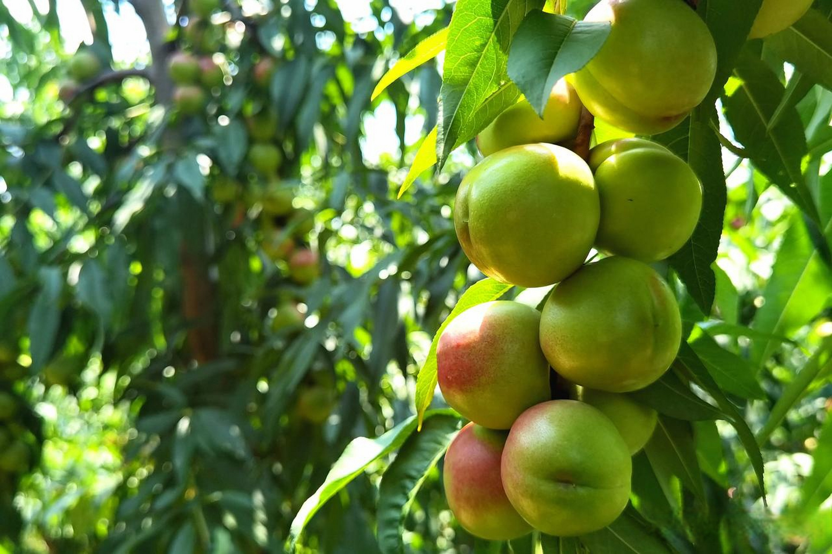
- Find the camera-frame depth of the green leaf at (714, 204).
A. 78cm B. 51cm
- B. 51cm
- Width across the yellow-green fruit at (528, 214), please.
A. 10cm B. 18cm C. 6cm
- C. 6cm
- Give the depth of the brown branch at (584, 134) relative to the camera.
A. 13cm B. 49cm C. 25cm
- B. 49cm
